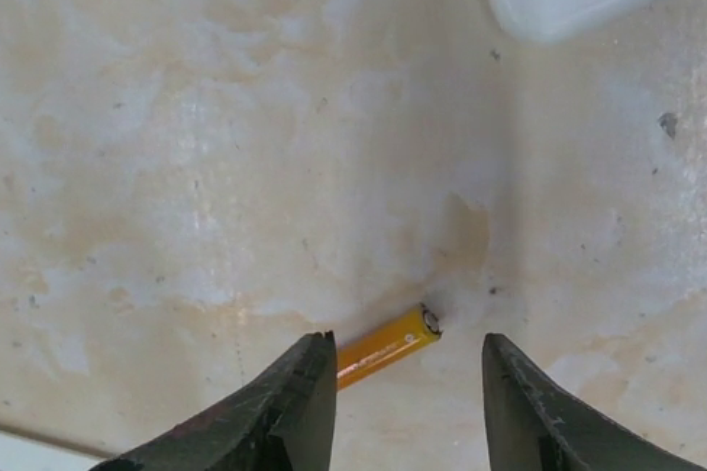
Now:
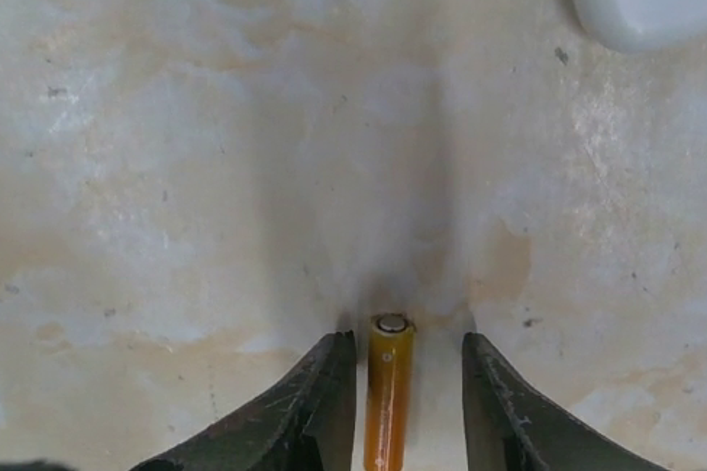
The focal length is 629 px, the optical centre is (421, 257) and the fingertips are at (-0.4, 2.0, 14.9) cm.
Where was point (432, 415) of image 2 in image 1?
[418, 375]
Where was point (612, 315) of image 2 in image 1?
[568, 284]
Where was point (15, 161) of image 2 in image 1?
[92, 159]
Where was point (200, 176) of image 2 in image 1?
[221, 167]
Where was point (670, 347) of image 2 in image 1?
[626, 315]
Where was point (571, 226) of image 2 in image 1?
[520, 202]
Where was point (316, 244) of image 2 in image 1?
[311, 221]
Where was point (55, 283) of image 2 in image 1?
[121, 255]
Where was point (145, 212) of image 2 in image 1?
[182, 197]
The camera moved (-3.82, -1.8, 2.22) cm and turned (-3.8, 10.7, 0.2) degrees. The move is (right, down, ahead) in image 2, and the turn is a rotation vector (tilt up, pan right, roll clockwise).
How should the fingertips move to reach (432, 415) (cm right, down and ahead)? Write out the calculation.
Match in image 1: (418, 375)
Lens distortion: small
Without the rotation = (418, 375) rotated by (3.8, -10.7, -0.2) degrees = (300, 334)
Parallax in x = 300 - 432 = -132 px
Pixels from centre = 300 - 421 = -121 px
Depth = (focal length · move right - pixels from centre · move ahead) / parallax = (629 · (-3.82) - (-121) · 2.22) / (-132) = (-2402.78 - (-268.62)) / (-132) = -2134.16 / (-132) = 16.2 cm
Right of the camera = (x - centre x) · depth / focal length = (432 - 421) · 16.2 / 629 = 0.3 cm
Down from the camera = (y - centre y) · depth / focal length = (415 - 257) · 16.2 / 629 = 4.1 cm
From the fingertips = (right, down, depth) - fingertips = (0.3, 4.1, 16.2) - (-0.4, 2.0, 14.9) = (0.7, 2.1, 1.3) cm
If I closed now, would that point be between the fingertips? no
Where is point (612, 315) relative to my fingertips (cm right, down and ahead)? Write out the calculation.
Match in image 1: (568, 284)
Lens distortion: small
Without the rotation = (568, 284) rotated by (3.8, -10.7, -0.2) degrees = (448, 242)
Parallax in x = 448 - 612 = -164 px
Pixels from centre = 448 - 421 = 27 px
Depth = (focal length · move right - pixels from centre · move ahead) / parallax = (629 · (-3.82) - 27 · 2.22) / (-164) = (-2402.78 - 59.94) / (-164) = -2462.72 / (-164) = 15.0 cm
Right of the camera = (x - centre x) · depth / focal length = (612 - 421) · 15.0 / 629 = 4.6 cm
Down from the camera = (y - centre y) · depth / focal length = (315 - 257) · 15.0 / 629 = 1.4 cm
From the fingertips = (right, down, depth) - fingertips = (4.6, 1.4, 15.0) - (-0.4, 2.0, 14.9) = (5.0, -0.6, 0.1) cm
If I closed now, would that point be between the fingertips? maybe
